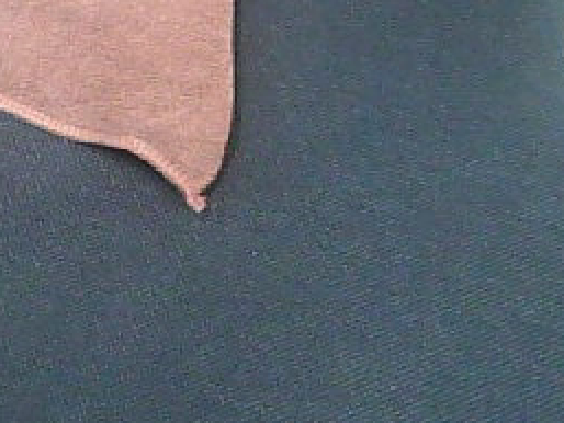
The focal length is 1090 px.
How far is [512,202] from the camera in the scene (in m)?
0.402

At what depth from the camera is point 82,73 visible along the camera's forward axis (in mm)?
415

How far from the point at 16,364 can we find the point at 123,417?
4.0 cm

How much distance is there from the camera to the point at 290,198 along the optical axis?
397mm

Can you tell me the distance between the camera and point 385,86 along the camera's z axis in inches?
16.63

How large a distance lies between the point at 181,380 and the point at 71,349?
3.8cm

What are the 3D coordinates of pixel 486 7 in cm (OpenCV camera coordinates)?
(8.2, -8.3, 44.4)

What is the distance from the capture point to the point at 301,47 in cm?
42.9

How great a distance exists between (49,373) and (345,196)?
0.121 meters

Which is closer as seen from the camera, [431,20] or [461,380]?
[461,380]

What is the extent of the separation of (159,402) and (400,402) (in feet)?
0.256

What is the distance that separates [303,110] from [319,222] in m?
0.048

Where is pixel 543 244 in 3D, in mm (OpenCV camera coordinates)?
(92, 11, 394)

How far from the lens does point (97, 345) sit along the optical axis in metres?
0.365

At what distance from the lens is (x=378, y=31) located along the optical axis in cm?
43.5

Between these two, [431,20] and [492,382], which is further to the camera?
[431,20]

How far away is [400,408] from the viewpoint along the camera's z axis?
1.189 feet

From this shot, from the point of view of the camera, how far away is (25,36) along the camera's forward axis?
42.2 cm

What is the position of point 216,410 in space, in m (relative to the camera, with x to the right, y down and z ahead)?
(-0.021, 0.064, 0.358)
